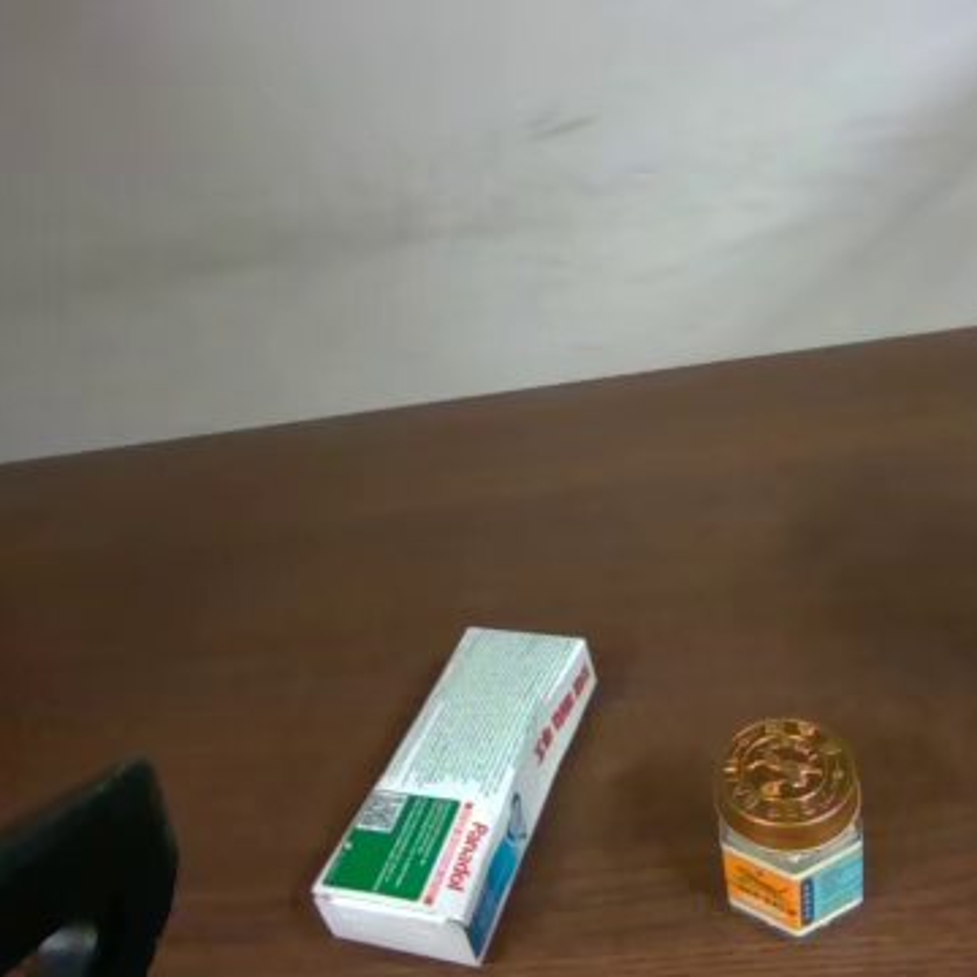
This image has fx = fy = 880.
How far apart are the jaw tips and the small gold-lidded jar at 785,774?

Approximately 0.159 m

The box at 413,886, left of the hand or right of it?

Left

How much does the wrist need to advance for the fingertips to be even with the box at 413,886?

Approximately 0.105 m

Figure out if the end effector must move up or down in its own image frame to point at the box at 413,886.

Down

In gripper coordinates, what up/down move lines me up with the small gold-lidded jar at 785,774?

Down 0.103 m

